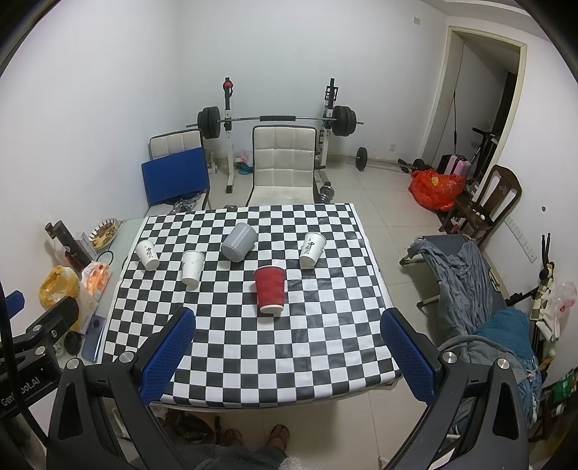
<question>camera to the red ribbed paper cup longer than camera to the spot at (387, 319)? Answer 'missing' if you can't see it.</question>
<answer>yep</answer>
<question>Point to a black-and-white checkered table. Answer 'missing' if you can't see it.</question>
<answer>(289, 361)</answer>
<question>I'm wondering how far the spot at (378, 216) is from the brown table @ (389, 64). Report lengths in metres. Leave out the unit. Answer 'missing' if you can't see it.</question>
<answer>missing</answer>
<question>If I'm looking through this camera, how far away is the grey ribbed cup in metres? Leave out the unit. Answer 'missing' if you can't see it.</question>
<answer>0.637</answer>
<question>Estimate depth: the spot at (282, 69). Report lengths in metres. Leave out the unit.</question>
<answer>1.688</answer>
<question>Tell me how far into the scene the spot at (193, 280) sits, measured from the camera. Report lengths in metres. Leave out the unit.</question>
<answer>0.576</answer>
